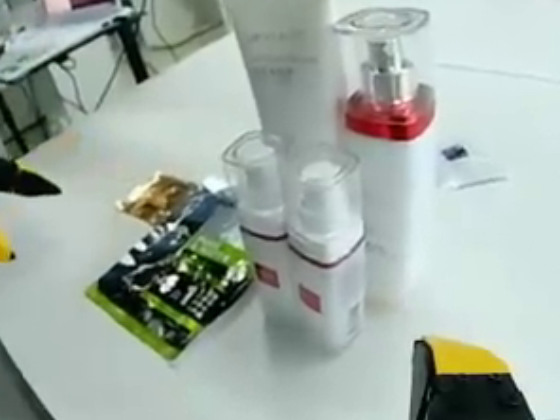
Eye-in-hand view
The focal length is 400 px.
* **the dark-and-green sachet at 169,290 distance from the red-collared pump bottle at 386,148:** 18.2 cm
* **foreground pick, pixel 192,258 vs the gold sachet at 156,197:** pixel 192,258
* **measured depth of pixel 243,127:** 45.6 cm
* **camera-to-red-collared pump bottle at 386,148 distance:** 17.0 cm
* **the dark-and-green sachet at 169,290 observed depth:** 27.3 cm
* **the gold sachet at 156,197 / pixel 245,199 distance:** 21.4 cm
